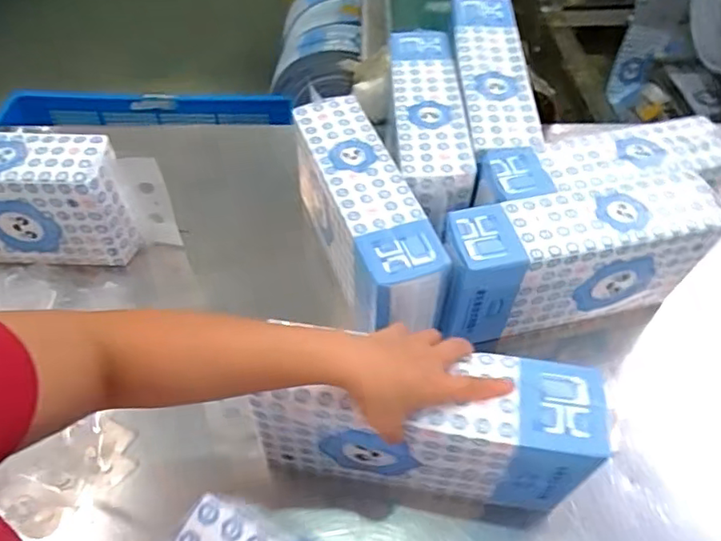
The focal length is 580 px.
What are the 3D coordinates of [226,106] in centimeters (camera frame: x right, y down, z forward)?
(-36.8, -44.5, 160.9)

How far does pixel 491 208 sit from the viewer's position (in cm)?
65.7

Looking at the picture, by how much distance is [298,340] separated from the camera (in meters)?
0.448

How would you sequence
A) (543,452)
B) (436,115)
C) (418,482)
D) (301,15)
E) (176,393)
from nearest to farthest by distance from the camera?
(176,393)
(543,452)
(418,482)
(436,115)
(301,15)

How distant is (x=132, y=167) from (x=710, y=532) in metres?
0.782

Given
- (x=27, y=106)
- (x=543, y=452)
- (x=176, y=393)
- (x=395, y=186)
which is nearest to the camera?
(x=176, y=393)

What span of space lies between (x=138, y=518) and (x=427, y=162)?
52.6 centimetres

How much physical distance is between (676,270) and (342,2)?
1560mm

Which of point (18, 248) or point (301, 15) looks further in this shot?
point (301, 15)

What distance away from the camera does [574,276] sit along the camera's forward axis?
0.662 m

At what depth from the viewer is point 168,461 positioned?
2.082 feet

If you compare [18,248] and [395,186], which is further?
[18,248]

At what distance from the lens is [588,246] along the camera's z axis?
0.631 metres

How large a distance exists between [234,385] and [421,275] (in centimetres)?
24.5

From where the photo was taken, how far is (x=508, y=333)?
2.381 feet

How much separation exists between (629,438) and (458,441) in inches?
11.06

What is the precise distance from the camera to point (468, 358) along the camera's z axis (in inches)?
21.31

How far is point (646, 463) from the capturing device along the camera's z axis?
650 mm

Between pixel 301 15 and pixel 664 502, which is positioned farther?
pixel 301 15

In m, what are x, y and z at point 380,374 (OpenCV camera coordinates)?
(0.016, 0.085, 0.464)

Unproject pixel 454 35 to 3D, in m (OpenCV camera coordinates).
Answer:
(0.134, -0.334, 0.851)

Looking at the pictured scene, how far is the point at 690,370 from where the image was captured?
2.369 feet

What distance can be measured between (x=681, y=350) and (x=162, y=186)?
702 millimetres
